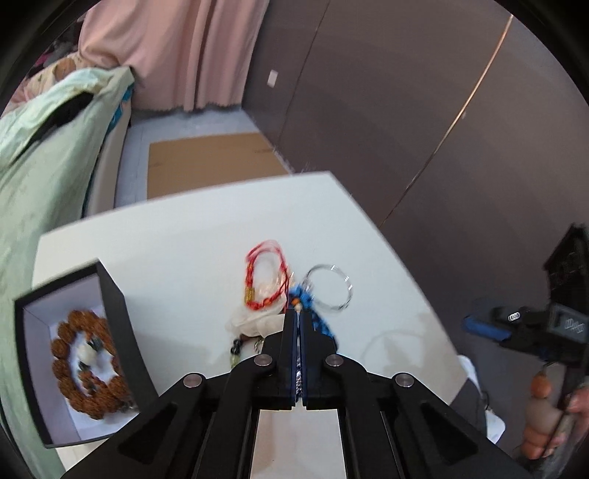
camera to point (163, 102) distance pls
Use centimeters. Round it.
105 centimeters
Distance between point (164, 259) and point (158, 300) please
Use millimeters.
42 millimeters
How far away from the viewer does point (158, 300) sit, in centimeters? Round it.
17 centimeters
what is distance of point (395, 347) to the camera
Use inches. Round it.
8 inches
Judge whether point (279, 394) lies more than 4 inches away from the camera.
No
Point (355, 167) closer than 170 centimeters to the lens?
Yes
